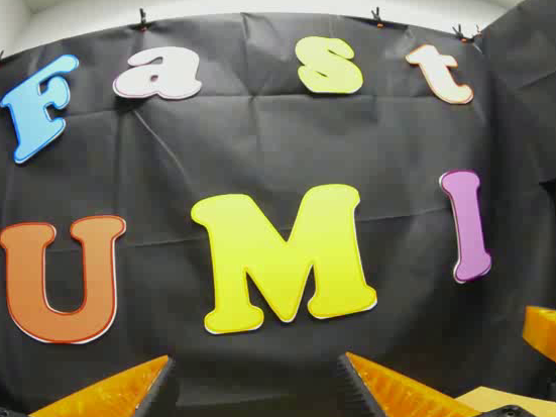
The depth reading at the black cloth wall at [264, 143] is 69.3 cm.
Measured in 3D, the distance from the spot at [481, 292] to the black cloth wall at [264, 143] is 65.0 cm.
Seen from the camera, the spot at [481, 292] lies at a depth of 64.8 cm.
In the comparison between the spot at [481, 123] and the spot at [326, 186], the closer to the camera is the spot at [326, 186].
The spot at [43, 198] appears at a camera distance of 58.5 cm.
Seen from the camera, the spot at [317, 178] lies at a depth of 67.2 cm.
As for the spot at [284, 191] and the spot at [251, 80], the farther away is the spot at [251, 80].
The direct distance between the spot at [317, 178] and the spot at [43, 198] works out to 61.0 cm.
